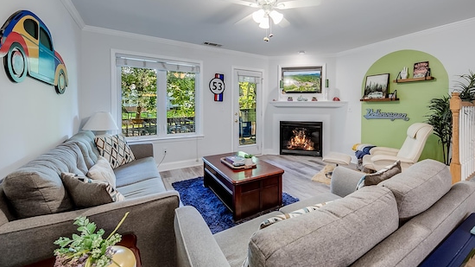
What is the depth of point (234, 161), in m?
2.699
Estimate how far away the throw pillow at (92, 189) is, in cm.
123.7
